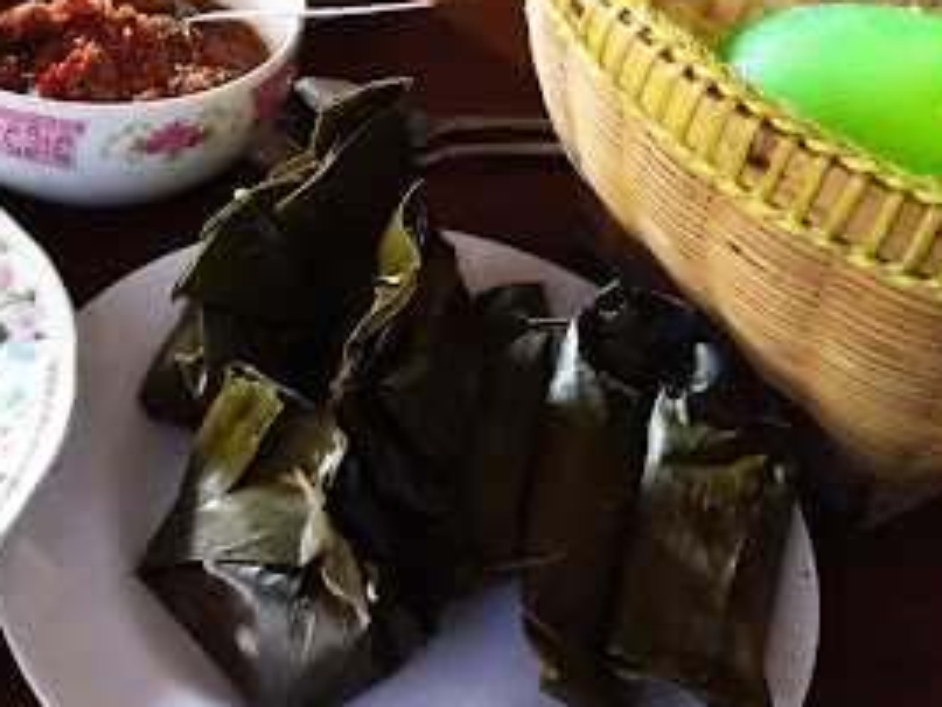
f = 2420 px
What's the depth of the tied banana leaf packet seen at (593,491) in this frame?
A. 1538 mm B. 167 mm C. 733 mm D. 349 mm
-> C.
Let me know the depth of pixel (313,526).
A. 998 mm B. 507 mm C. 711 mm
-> C.
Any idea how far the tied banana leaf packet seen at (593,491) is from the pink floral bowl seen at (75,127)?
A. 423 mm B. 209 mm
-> B.
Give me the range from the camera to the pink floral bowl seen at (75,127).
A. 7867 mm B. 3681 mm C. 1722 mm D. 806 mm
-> D.
